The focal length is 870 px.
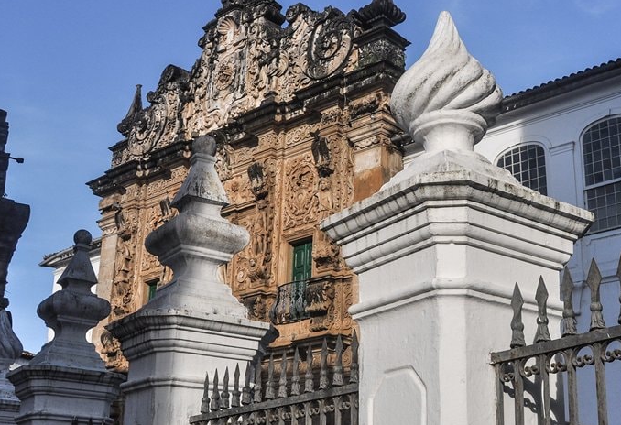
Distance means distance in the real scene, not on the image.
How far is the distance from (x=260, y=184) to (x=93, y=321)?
12403mm

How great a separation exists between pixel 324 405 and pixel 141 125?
2012 cm

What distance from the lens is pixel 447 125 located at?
342 centimetres

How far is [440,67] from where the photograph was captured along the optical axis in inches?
134

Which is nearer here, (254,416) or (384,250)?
(384,250)

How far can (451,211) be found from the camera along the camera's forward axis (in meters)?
3.10

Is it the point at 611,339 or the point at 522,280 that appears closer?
the point at 611,339

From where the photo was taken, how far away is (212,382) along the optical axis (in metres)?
4.67

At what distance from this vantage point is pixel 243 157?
1950 centimetres

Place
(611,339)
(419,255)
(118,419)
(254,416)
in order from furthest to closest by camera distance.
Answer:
1. (118,419)
2. (254,416)
3. (419,255)
4. (611,339)

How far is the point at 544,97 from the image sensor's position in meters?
13.8

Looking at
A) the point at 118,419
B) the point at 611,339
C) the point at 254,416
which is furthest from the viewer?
the point at 118,419

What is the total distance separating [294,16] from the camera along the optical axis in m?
20.2

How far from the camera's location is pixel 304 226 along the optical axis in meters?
17.5

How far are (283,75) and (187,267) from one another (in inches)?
586

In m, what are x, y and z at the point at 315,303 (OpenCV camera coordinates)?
(0.10, 1.69, 16.15)

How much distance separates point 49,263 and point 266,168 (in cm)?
1276

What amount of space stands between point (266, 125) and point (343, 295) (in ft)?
15.6

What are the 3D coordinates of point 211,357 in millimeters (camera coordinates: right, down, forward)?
(-541, 797, 4834)

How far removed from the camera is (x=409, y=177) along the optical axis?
3232mm

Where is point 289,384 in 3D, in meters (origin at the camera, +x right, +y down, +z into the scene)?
(-0.09, 0.78, 3.98)

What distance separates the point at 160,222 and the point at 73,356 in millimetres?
14765

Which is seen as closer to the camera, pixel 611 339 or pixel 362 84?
pixel 611 339
